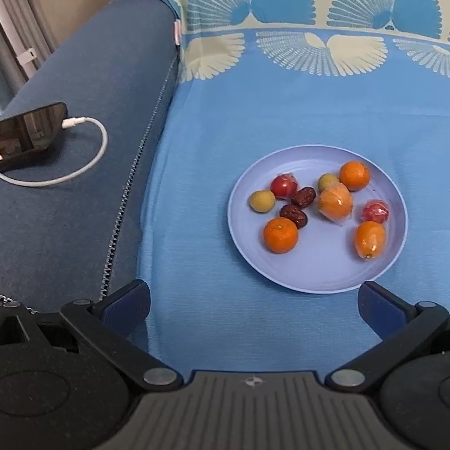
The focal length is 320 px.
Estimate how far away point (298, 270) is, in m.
0.323
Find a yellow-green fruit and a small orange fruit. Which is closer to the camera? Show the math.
Yellow-green fruit: pixel (261, 200), depth ≈ 35.7 cm
Small orange fruit: pixel (281, 234), depth ≈ 32.3 cm
Depths: 32.3 < 35.7
Closer: small orange fruit
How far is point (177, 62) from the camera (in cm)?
57.3
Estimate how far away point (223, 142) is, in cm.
45.3
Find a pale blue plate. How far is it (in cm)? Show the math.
Position in the image: (324, 263)
Endpoints: (228, 219), (407, 219)
Apparent size = 407 − 228 = 179 px
True size ≈ 19.7 cm
Distance = focal length × true size ÷ apparent size = 320 × 19.7 ÷ 179 = 35.2 cm
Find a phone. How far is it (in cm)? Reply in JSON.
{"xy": [8, 142], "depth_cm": 23.6}
